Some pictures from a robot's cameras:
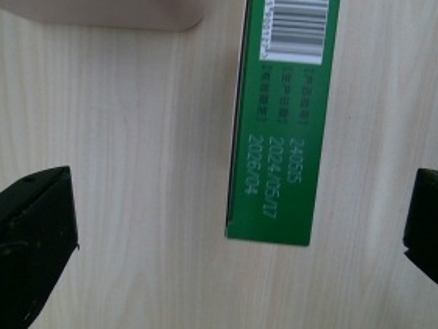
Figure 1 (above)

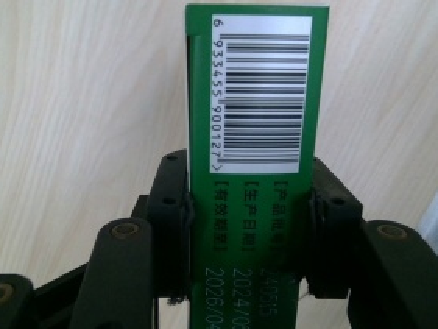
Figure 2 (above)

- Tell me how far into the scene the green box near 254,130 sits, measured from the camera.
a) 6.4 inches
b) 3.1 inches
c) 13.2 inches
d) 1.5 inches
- b) 3.1 inches
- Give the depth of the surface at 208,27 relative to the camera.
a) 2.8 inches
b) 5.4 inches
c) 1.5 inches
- a) 2.8 inches
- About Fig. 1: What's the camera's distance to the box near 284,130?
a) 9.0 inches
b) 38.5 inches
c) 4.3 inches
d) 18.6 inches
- c) 4.3 inches
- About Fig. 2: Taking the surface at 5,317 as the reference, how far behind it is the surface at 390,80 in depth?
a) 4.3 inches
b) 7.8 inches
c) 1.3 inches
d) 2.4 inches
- b) 7.8 inches
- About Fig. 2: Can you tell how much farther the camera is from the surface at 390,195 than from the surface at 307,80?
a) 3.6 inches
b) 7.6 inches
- b) 7.6 inches
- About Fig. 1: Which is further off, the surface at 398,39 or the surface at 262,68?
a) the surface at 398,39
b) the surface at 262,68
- a) the surface at 398,39
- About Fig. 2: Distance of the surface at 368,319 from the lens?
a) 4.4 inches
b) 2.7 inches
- b) 2.7 inches
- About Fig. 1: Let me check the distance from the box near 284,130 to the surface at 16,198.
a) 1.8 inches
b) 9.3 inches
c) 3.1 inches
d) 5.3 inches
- c) 3.1 inches
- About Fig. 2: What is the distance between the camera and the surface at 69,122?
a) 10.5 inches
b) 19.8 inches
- a) 10.5 inches
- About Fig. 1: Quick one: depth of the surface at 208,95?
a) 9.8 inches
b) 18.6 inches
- a) 9.8 inches
